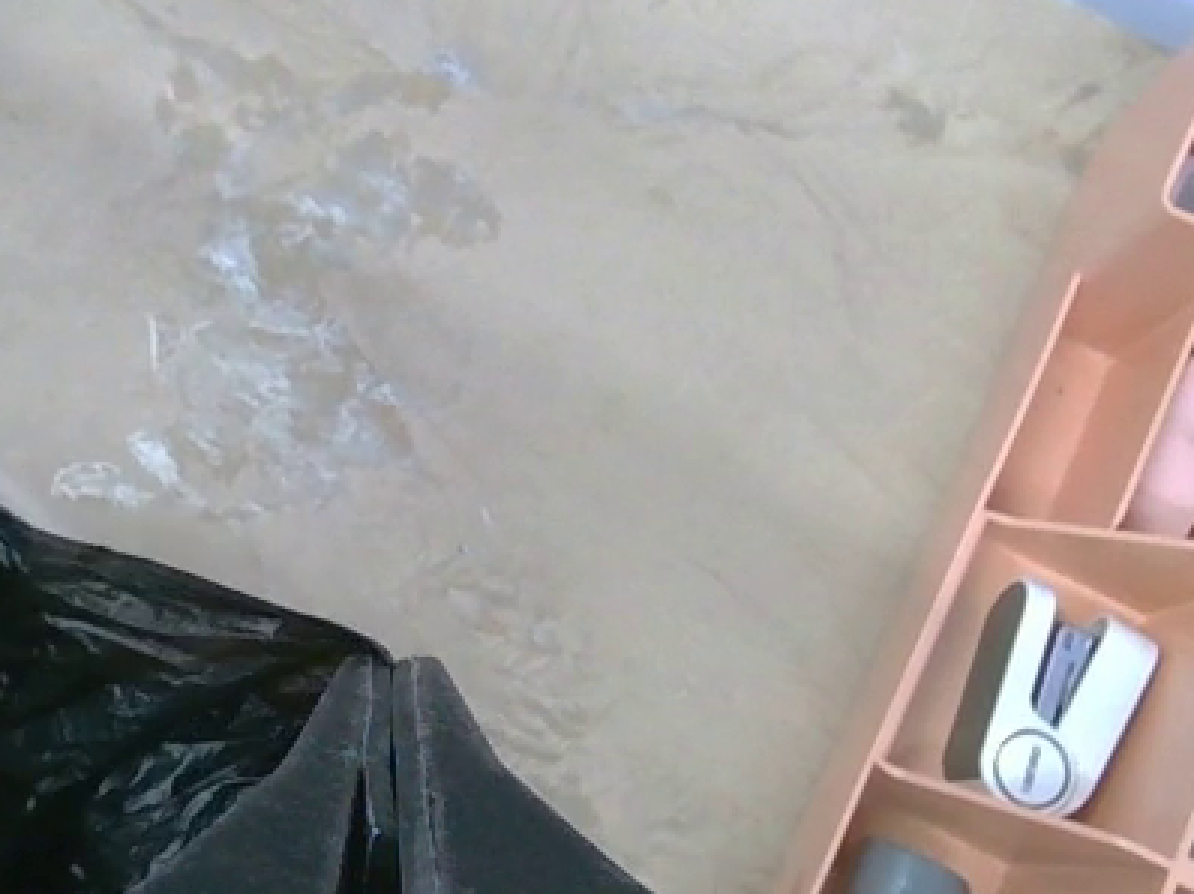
Prompt: Would the stapler at (1057,682) need to be nudged right or left to be horizontally centred in the image?
a. right
b. left
Response: b. left

Prompt: Is a finger opening of 3 in too small for the stapler at (1057,682)?
a. Yes
b. No
Response: b. No

